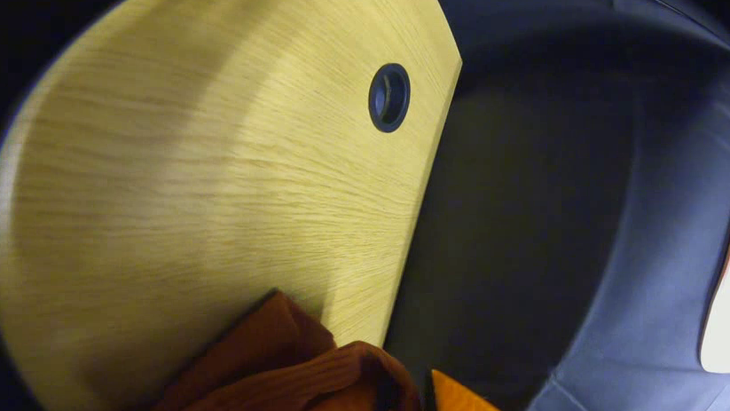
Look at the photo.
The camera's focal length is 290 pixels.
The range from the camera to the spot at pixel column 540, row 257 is 21 centimeters.
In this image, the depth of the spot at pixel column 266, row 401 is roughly 8 centimeters.
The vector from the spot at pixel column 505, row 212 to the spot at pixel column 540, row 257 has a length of 6 centimeters.
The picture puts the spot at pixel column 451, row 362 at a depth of 25 centimeters.
